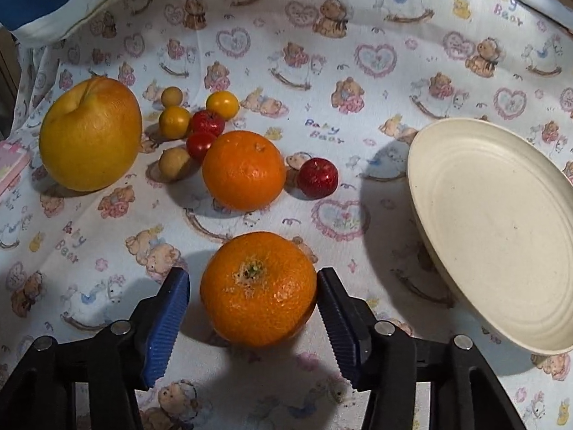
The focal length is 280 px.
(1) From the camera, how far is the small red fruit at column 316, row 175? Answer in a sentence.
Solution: Seen from the camera, the small red fruit at column 316, row 175 lies at a depth of 167 mm.
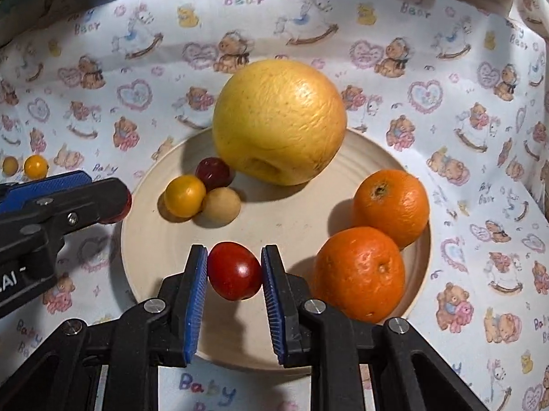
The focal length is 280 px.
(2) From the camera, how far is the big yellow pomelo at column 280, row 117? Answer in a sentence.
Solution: Seen from the camera, the big yellow pomelo at column 280, row 117 lies at a depth of 149 mm.
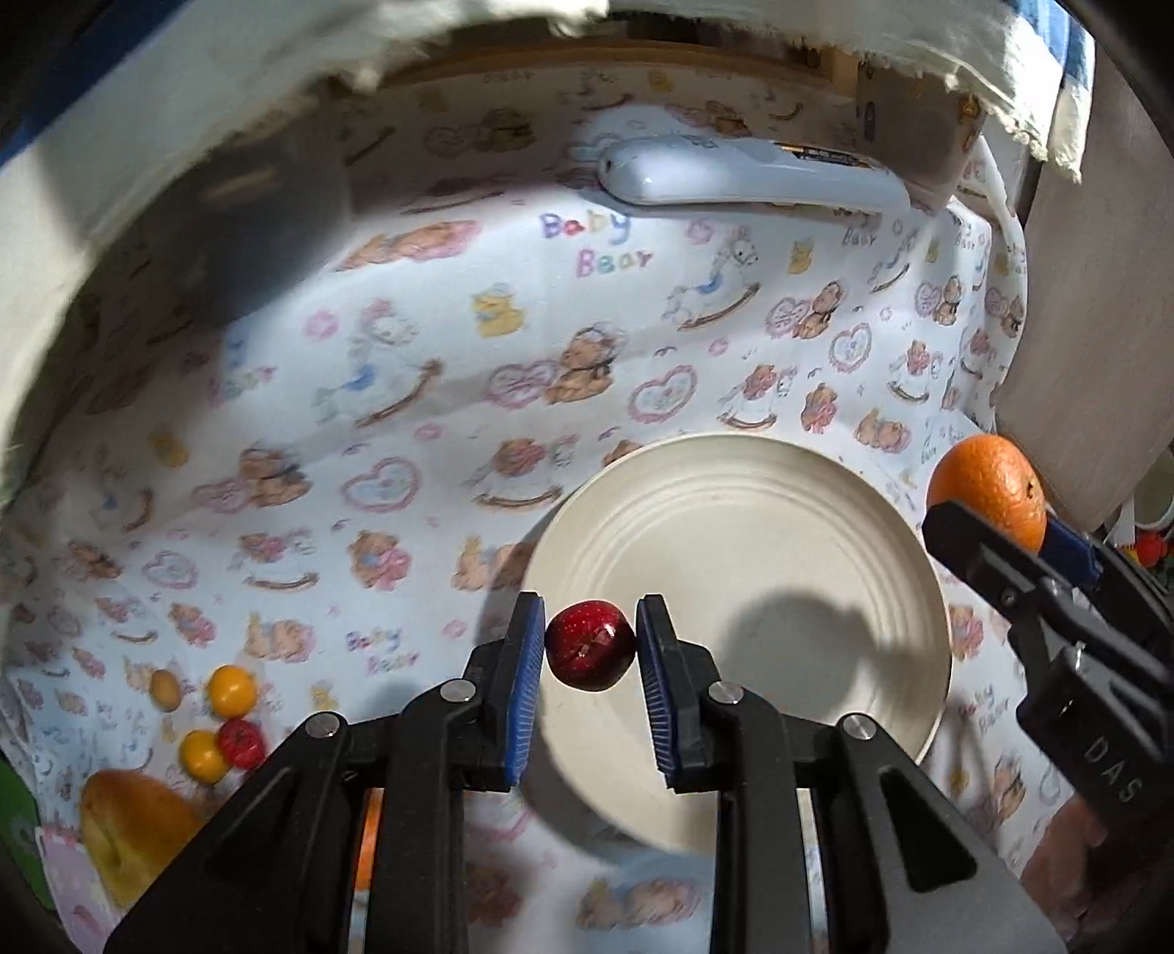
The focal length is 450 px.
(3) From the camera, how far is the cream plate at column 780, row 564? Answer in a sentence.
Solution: Seen from the camera, the cream plate at column 780, row 564 lies at a depth of 202 mm.
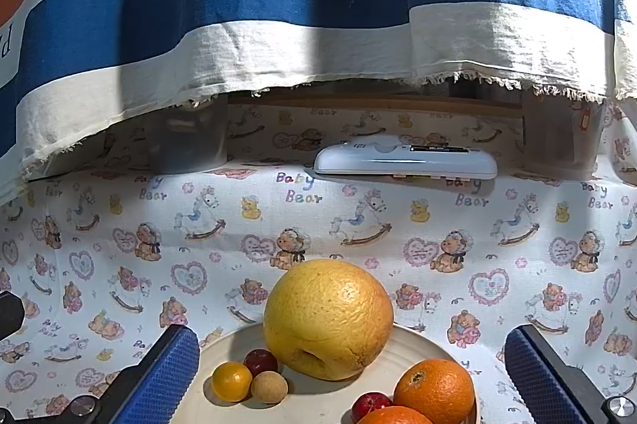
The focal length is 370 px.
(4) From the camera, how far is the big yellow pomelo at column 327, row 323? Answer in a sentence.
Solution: Seen from the camera, the big yellow pomelo at column 327, row 323 lies at a depth of 220 mm.
